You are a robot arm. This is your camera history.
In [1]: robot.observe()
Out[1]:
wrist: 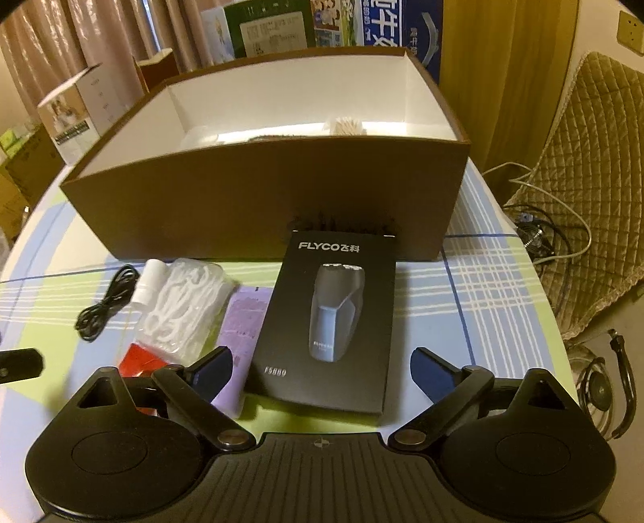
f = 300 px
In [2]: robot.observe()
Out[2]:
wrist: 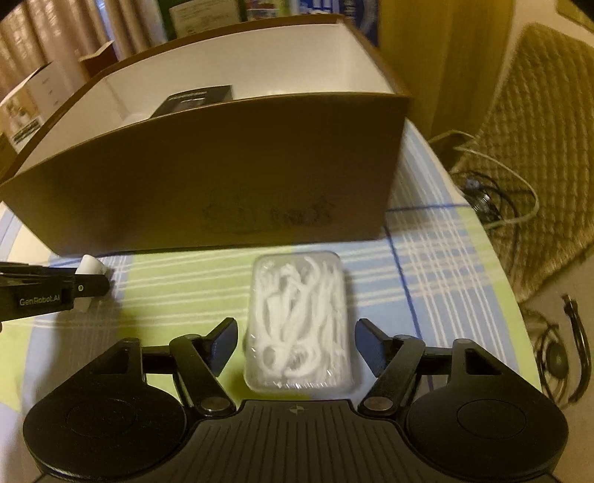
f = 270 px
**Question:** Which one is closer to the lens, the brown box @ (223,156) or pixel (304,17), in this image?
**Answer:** The brown box @ (223,156).

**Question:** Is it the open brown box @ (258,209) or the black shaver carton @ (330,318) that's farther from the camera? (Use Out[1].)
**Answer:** The open brown box.

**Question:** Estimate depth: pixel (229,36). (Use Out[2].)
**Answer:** About 252 millimetres.

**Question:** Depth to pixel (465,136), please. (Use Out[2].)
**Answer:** About 665 millimetres.

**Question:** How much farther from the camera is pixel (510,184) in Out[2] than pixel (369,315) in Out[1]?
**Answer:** 339 millimetres.

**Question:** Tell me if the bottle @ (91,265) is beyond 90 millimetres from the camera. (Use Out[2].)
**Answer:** Yes.

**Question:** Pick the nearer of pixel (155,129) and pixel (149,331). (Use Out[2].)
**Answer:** Pixel (155,129).

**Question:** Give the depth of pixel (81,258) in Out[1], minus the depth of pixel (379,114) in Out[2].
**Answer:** 193 millimetres.

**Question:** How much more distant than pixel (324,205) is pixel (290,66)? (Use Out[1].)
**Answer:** About 110 millimetres.

